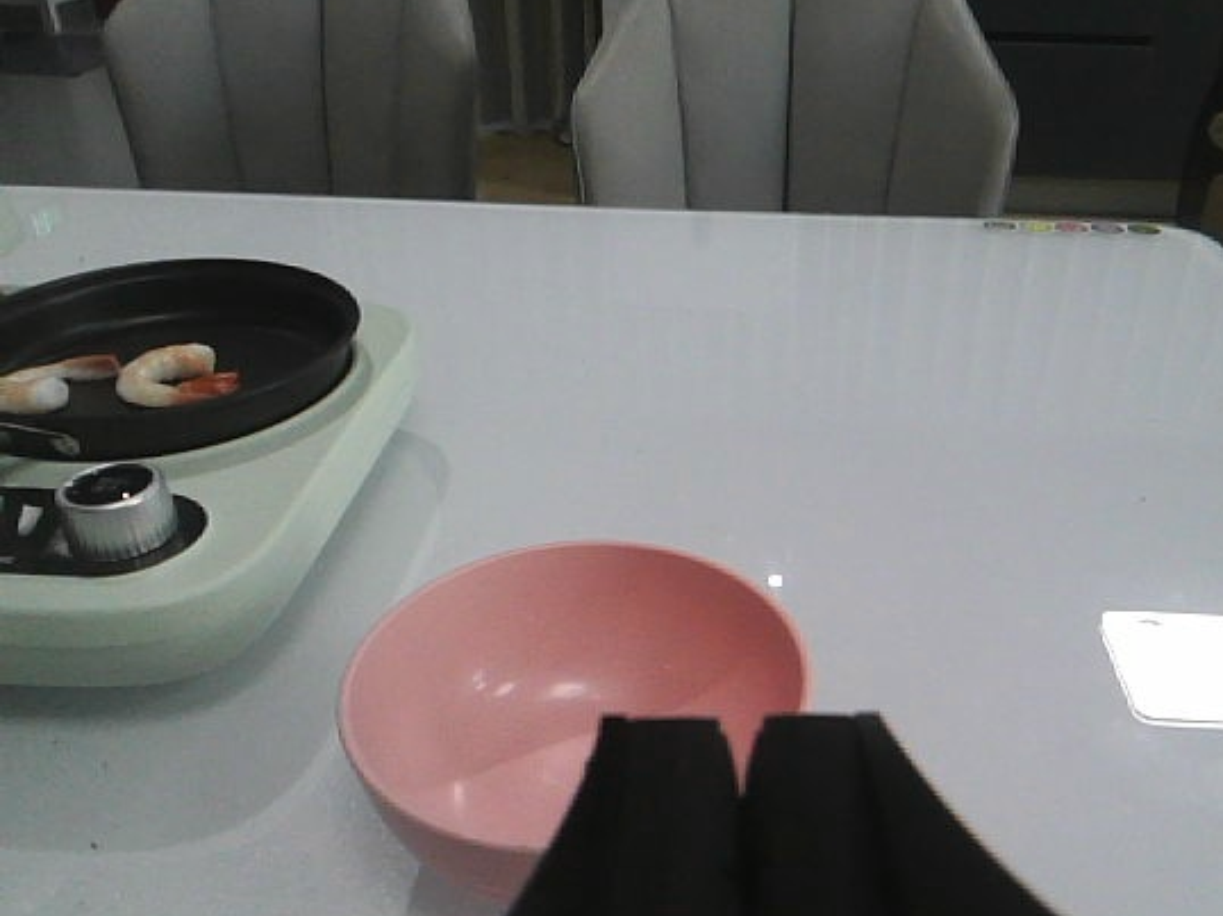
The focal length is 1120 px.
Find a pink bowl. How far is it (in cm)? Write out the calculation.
Position in the image: (483, 683)
Edge pixels: (370, 792), (756, 588)
Size in pixels = sqrt((756 - 370)^2 + (792 - 588)^2) = 437 px
True size ≈ 13.3 cm
Distance from the camera = focal length * true size / size in pixels = 1120 * 13.3 / 437 = 34.1 cm
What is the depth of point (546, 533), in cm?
49.5
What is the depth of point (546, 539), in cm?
49.1
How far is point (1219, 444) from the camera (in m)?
0.58
